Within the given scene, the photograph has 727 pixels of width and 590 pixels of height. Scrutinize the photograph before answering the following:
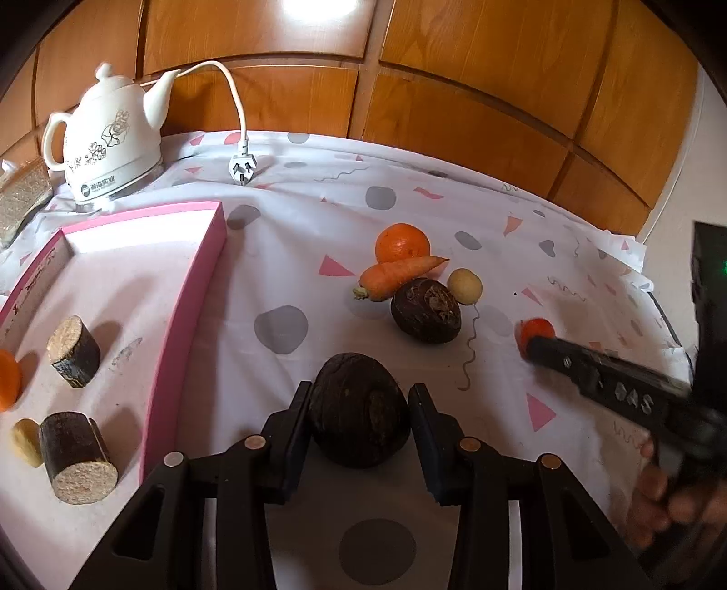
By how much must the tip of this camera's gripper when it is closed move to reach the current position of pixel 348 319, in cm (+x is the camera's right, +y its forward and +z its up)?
(-0.7, 3.1, 3.3)

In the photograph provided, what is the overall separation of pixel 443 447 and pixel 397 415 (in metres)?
0.03

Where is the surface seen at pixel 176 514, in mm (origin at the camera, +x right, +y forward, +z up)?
(-45, 44, -48)

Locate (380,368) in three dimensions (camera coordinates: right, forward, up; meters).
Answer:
(0.008, 0.112, -0.021)

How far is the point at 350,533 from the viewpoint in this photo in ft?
0.28

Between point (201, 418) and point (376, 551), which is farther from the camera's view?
point (201, 418)

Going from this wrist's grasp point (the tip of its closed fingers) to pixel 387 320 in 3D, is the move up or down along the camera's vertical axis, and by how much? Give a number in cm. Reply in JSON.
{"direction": "up", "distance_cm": 3.2}

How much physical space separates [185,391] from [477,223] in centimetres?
30.9

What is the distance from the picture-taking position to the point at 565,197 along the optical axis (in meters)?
0.41

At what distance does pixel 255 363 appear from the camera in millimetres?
128

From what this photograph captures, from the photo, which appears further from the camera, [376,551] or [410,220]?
[410,220]

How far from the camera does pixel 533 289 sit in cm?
23.8

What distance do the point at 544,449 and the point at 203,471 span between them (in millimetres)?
169

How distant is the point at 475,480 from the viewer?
0.06 meters

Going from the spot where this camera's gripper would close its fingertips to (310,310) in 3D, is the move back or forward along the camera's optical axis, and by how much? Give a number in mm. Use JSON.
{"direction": "forward", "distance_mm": 28}

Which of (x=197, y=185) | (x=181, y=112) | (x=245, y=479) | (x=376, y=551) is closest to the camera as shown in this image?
(x=245, y=479)

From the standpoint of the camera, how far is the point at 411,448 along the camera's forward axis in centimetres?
11.7

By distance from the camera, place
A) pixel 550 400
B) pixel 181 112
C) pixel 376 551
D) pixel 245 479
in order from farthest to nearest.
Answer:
pixel 181 112 > pixel 550 400 > pixel 376 551 > pixel 245 479

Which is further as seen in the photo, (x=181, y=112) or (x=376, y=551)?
(x=181, y=112)

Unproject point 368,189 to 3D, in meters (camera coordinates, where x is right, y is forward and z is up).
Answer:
(0.008, 0.259, 0.126)

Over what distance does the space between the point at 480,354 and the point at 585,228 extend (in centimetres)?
49.9

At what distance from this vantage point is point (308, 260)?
18.9cm

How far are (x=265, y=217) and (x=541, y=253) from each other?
1.038 feet

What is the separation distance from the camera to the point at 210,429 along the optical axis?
0.10 meters

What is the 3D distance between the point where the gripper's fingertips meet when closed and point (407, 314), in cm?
5.2

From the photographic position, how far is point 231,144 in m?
0.30

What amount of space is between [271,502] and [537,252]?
0.36m
